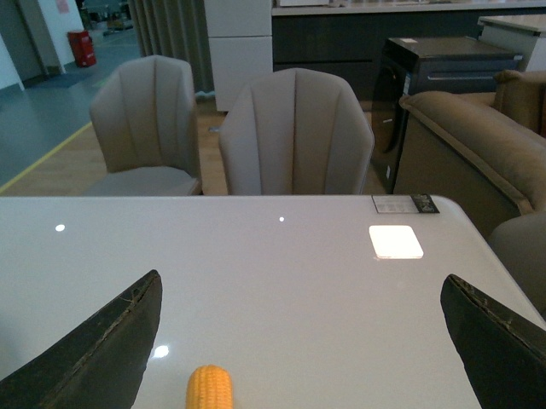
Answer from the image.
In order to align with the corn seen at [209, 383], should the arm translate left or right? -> left
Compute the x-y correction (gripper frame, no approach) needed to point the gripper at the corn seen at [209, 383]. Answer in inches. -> left by 3.0, then down by 10.9
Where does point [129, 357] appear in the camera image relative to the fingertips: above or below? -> below
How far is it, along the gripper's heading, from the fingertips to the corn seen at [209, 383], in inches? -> 5.7
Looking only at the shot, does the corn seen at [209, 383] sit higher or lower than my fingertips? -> lower
